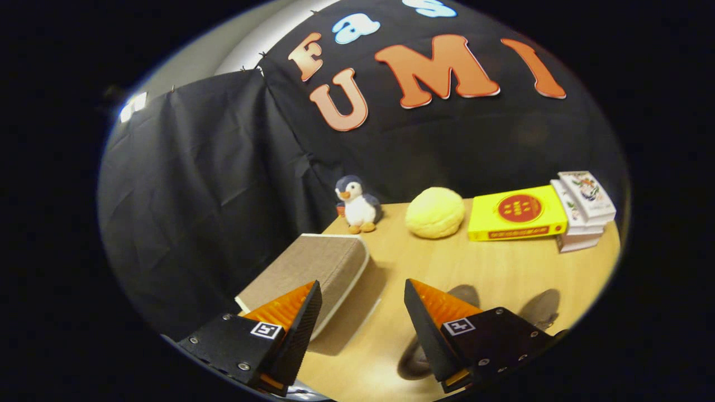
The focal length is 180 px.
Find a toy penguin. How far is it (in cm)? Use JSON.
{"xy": [357, 204], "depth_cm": 64.4}
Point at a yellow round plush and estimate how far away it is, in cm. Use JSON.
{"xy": [435, 213], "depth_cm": 45.2}
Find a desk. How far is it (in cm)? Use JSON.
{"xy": [491, 273], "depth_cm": 30.7}
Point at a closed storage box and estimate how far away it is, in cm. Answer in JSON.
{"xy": [321, 268], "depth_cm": 30.6}
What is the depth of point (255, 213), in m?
0.872
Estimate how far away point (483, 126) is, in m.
0.464
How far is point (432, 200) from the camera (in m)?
0.470
